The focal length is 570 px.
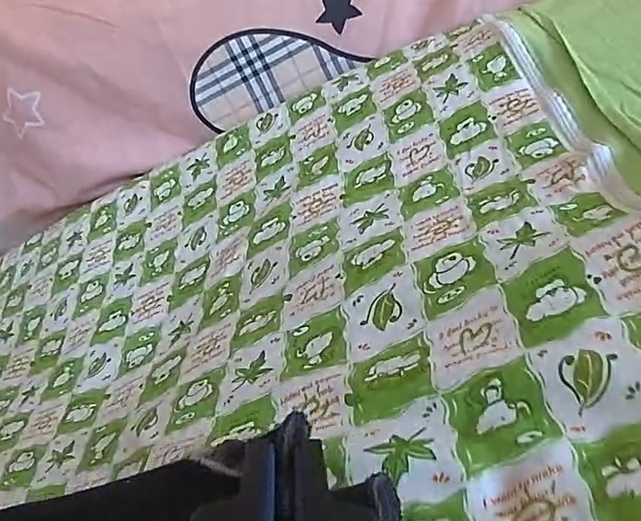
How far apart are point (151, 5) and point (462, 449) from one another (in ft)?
1.659

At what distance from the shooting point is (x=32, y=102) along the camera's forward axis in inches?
21.66

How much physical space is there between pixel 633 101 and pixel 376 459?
273 millimetres

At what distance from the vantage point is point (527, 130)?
349mm

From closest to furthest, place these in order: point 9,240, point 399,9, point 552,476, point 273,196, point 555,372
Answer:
point 552,476 < point 555,372 < point 273,196 < point 399,9 < point 9,240

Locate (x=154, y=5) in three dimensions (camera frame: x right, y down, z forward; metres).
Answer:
(-0.161, -0.259, 0.512)

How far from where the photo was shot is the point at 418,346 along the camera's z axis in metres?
0.252

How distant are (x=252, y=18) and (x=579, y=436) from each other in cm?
47.9

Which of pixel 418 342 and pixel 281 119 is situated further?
pixel 281 119

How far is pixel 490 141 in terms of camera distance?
1.190ft

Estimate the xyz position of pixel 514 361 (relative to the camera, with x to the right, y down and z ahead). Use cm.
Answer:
(7.7, 3.9, 21.3)

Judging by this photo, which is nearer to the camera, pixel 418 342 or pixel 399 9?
pixel 418 342

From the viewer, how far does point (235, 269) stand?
40.8 cm

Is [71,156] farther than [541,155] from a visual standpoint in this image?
Yes

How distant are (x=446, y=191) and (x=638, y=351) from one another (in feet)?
0.596

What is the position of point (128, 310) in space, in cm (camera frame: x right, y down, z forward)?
(-16.1, 4.0, 45.4)

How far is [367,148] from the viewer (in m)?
0.422

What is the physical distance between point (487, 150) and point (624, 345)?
0.197 m

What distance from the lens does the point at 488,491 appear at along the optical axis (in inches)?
6.97

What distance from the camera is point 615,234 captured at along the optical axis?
0.231 m

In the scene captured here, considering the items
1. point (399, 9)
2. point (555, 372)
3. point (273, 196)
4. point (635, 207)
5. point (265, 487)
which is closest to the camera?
point (265, 487)

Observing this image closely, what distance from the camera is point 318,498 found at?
0.098m

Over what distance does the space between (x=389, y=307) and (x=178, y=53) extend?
382mm
